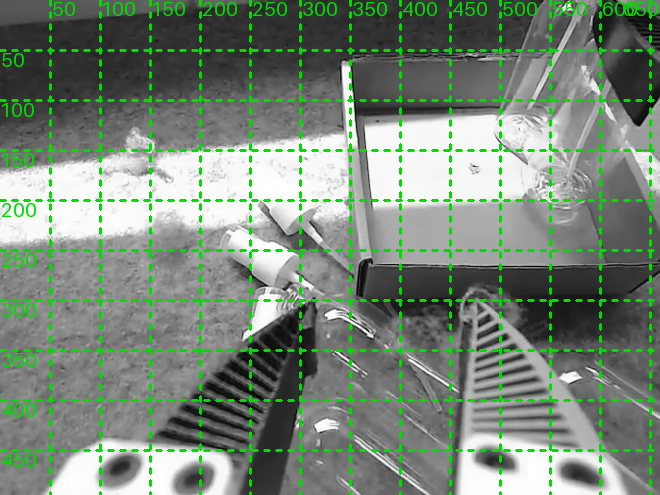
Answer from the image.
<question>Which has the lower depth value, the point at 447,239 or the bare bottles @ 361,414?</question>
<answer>the bare bottles @ 361,414</answer>
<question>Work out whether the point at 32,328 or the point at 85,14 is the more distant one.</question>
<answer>the point at 85,14</answer>
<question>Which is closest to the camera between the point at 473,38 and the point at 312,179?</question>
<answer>the point at 312,179</answer>
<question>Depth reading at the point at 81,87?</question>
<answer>34.5 cm</answer>
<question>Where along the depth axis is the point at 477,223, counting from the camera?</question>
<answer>27.9 cm</answer>
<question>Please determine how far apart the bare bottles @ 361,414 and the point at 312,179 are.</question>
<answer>14.7 cm</answer>
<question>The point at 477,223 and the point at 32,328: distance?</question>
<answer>25.5 cm</answer>
